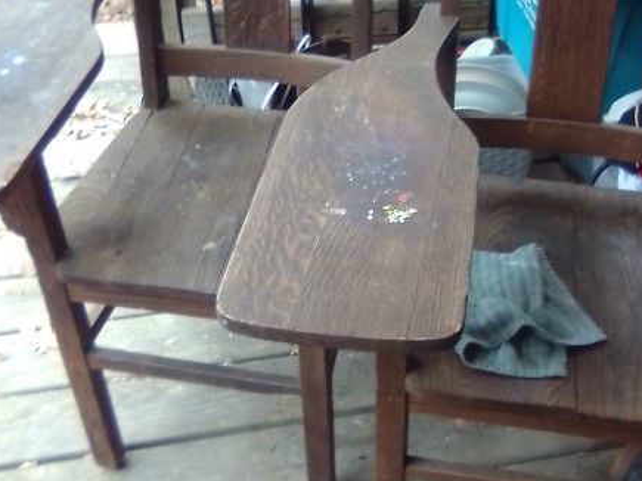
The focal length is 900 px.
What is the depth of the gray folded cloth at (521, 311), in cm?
118.7
